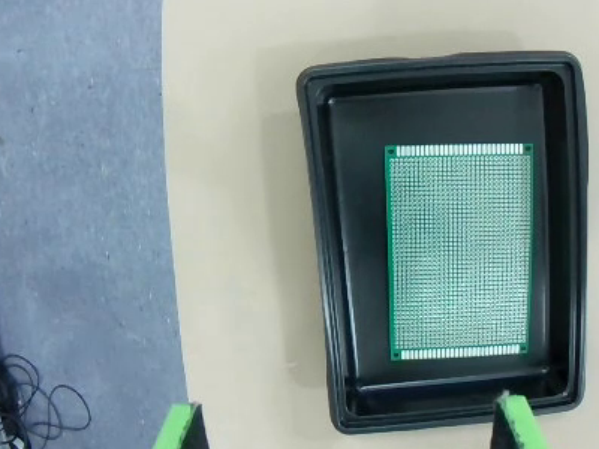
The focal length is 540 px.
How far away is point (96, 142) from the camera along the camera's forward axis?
1195 mm

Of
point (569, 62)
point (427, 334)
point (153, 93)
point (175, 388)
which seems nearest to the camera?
point (569, 62)

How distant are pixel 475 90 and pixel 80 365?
1.321m

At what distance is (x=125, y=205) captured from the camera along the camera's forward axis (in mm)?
1213

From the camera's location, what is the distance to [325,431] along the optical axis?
0.309 metres

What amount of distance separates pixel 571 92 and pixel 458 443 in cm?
21.4

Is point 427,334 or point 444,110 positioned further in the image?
point 427,334

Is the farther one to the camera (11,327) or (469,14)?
(11,327)

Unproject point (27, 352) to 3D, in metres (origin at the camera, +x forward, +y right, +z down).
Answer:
(1.330, -0.755, 0.341)

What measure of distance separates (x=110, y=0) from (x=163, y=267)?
2.089 feet

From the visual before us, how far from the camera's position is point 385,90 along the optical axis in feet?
0.852

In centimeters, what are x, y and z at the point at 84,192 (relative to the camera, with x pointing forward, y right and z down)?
(122.2, -51.4, -7.9)

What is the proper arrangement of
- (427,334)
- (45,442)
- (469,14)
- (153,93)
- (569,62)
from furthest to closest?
(45,442) → (153,93) → (427,334) → (469,14) → (569,62)

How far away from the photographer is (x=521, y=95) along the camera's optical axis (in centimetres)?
25.7

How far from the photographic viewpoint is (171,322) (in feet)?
4.102

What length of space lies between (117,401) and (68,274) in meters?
0.356

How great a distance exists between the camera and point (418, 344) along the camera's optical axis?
0.290 m

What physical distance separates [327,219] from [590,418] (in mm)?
210

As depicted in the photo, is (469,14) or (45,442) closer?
(469,14)

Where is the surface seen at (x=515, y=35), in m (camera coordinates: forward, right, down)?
(0.256, 0.112, -0.101)

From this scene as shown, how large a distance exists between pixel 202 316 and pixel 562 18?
10.25 inches

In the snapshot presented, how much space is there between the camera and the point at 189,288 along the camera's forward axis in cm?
30.2

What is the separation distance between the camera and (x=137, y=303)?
1.254m
